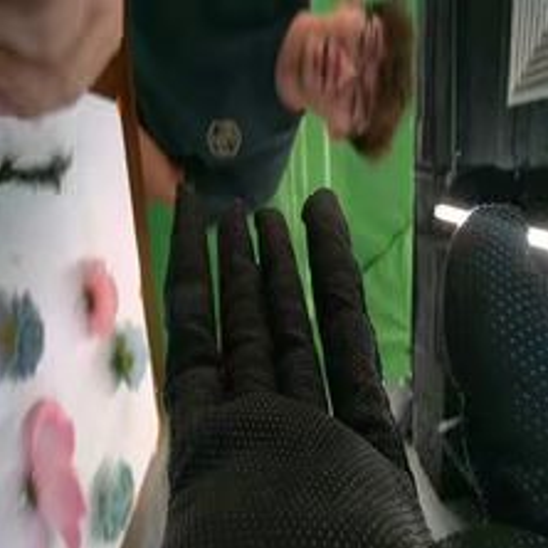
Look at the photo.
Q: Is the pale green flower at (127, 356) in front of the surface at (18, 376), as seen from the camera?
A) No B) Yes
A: A)
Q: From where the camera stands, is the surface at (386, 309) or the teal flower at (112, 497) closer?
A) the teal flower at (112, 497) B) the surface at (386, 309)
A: A)
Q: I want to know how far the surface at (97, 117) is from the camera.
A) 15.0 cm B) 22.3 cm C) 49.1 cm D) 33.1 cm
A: D)
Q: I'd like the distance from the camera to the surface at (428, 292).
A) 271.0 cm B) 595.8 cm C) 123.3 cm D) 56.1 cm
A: A)
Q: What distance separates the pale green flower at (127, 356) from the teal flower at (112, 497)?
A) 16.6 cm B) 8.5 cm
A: B)
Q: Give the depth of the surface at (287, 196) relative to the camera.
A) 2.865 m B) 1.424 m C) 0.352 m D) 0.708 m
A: B)
